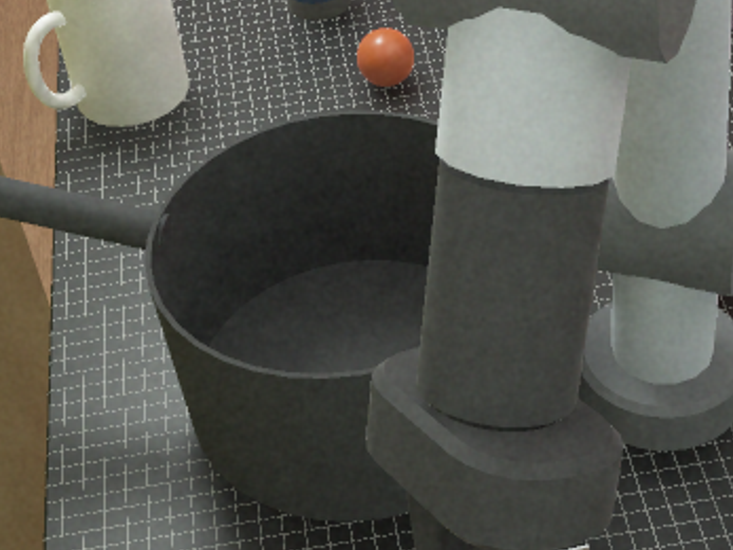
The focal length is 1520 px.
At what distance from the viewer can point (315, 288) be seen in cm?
90.9

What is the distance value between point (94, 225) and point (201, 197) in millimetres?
66

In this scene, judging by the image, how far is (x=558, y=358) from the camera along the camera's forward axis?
44.7 centimetres

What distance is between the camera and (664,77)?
2.046 feet

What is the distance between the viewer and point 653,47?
40.0cm

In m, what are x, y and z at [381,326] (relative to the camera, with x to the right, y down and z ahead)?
(0.009, 0.030, 0.882)

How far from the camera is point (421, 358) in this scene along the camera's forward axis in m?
0.464

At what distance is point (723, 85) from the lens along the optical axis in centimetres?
64.5

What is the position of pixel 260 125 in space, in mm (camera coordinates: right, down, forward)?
(-72, -102, 1033)

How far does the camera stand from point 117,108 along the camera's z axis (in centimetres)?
103.7

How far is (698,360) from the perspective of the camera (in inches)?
30.83

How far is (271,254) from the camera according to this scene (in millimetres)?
900

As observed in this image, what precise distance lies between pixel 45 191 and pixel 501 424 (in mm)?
425

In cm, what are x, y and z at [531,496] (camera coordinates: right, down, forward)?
(4.7, 6.3, 43.7)
